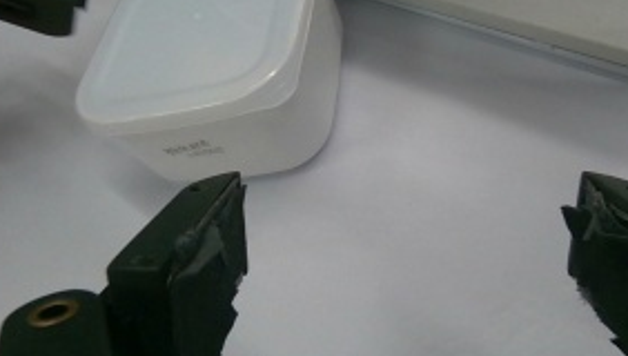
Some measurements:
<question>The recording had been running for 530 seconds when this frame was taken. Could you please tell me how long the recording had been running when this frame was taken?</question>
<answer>The recording had been running for 530 seconds.</answer>
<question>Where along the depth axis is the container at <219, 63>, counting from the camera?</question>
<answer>8 inches</answer>
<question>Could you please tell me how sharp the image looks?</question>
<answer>The image is somewhat soft and grainy, with fine details hard to make out.</answer>
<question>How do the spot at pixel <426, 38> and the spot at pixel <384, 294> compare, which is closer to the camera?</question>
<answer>the spot at pixel <384, 294></answer>
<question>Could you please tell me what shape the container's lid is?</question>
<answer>Rectangular with rounded corners</answer>
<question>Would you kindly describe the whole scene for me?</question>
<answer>A white lidded container with small dark lettering on its side sits on a pale surface. Dark, rough-edged gripper fingers reach in from the lower left and right. Part of another pale object is visible at the top right.</answer>
